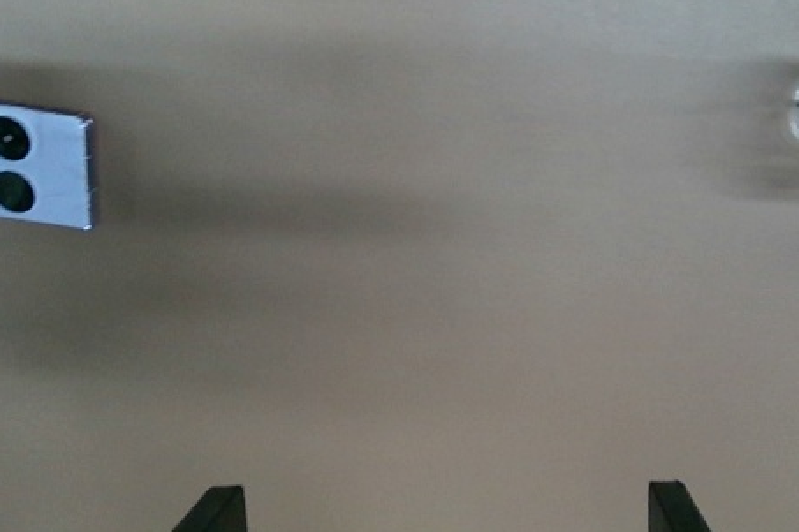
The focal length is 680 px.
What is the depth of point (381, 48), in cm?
47.2
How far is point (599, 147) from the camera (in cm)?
49.5
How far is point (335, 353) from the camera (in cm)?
55.4
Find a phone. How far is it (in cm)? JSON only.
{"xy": [36, 166], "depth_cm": 48.6}
